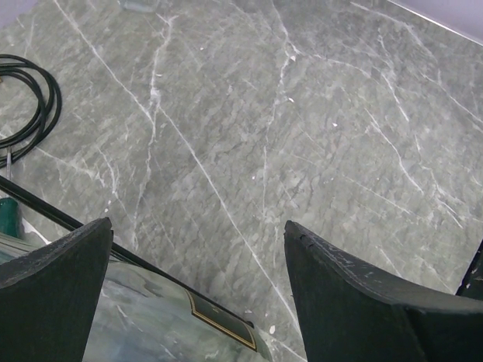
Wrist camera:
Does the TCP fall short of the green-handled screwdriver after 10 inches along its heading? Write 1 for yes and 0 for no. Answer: 0
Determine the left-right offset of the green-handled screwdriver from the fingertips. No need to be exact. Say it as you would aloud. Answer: Nine inches left.
